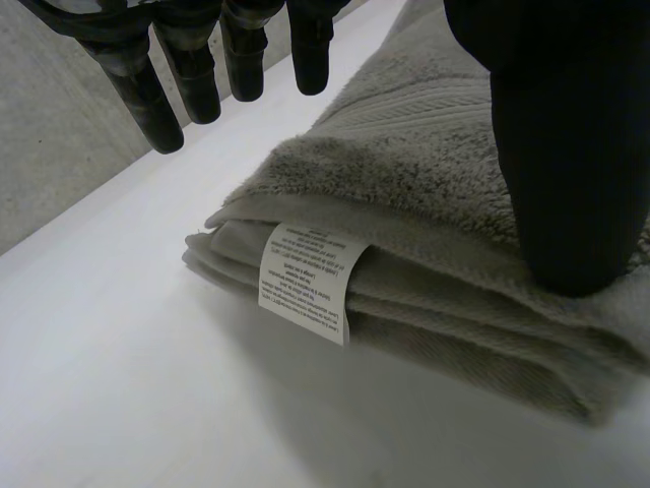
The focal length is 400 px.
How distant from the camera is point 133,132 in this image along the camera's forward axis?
22.97 inches

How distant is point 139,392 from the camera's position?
0.271 metres

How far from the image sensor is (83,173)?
1.832 feet

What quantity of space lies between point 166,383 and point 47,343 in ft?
0.484

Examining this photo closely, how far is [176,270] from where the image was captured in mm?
352

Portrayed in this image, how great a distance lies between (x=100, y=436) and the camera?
255mm

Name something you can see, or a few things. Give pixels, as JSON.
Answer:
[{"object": "white label", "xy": [306, 280]}, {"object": "towel", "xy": [406, 173]}]

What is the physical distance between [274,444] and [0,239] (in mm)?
519

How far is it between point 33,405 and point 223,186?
0.812 feet

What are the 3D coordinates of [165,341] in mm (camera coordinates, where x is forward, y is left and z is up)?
(297, 120, -70)

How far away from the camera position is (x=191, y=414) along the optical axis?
9.75 inches

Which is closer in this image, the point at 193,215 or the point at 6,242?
the point at 193,215

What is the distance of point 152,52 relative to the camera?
0.571 meters

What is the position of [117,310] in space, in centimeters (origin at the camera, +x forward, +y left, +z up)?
(34.0, 17.9, -5.4)

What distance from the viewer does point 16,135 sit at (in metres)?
0.506

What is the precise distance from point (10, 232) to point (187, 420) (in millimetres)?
454

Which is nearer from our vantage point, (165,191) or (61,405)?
(61,405)

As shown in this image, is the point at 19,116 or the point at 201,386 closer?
the point at 201,386
